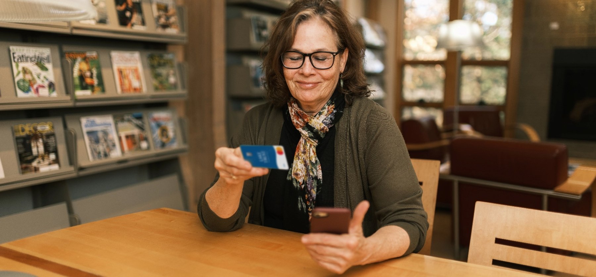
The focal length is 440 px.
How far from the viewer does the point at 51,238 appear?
1320 millimetres

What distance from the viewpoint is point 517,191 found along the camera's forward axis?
2.80 metres

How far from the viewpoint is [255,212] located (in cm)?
160

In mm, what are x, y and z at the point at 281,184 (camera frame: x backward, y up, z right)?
(-1561, -162, -59)

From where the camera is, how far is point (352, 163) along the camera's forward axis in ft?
4.77

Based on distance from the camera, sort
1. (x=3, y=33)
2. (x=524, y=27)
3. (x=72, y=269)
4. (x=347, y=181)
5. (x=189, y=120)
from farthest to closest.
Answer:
(x=524, y=27)
(x=189, y=120)
(x=3, y=33)
(x=347, y=181)
(x=72, y=269)

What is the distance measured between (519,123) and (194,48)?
4.92 m

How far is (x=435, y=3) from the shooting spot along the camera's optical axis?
22.8 feet

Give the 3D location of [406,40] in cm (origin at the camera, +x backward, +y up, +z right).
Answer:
(-729, 161, 180)

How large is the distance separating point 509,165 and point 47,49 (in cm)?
272

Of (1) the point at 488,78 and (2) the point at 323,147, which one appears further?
(1) the point at 488,78

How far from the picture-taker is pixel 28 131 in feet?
7.60

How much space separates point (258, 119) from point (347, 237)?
0.78m

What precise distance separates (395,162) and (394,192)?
0.31 ft

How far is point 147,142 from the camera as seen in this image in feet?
9.84

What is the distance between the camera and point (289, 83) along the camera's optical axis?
1.50 metres

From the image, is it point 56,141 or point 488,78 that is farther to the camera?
point 488,78

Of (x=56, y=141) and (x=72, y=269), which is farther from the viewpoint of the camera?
(x=56, y=141)

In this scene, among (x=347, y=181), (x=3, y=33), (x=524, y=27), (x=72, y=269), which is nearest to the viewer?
(x=72, y=269)

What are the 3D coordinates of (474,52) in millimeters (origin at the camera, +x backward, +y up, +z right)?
(-6723, 1314, 2690)

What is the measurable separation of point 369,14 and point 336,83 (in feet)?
20.1

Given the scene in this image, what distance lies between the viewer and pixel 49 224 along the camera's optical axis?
7.86 feet

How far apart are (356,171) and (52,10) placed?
974 mm
